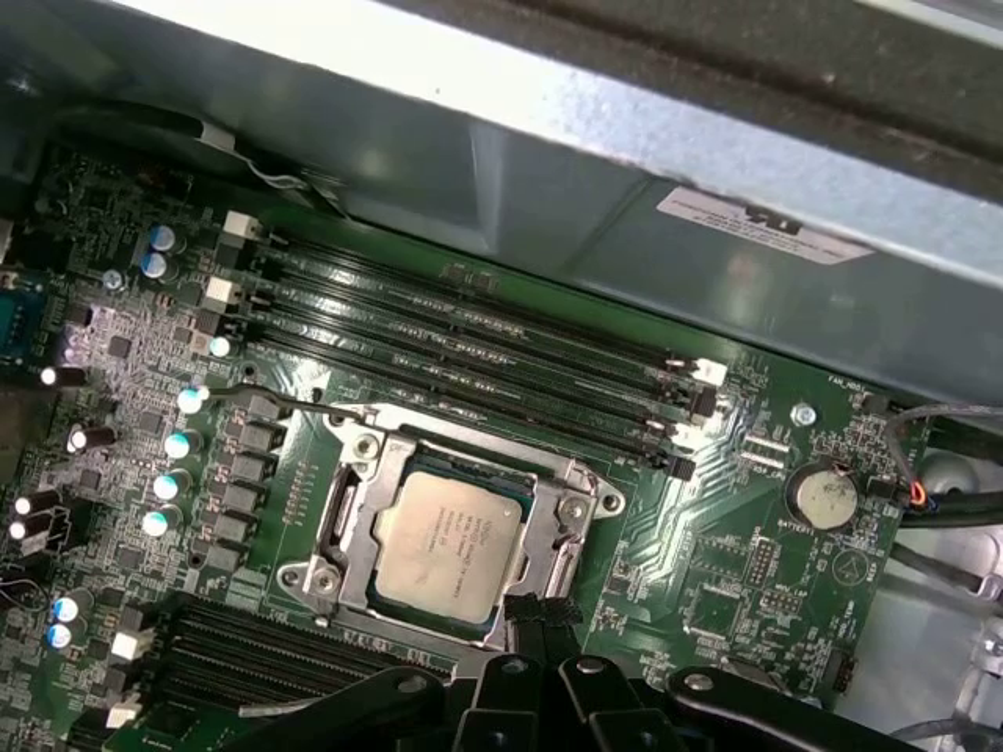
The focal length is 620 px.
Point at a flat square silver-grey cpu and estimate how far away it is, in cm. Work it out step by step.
Pixel: (445, 544)
Edge pixels: (376, 526), (509, 566)
Apparent size = sqrt((509 - 376)^2 + (566 - 526)^2) = 139 px
Actual size ≈ 4.5 cm
Distance from the camera = focal length * actual size / apparent size = 620 * 4.5 / 139 = 20.1 cm
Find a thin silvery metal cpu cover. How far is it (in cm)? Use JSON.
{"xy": [549, 533], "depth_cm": 19.8}
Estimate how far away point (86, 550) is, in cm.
20.5
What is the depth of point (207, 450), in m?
0.204
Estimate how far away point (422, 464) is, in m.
0.199
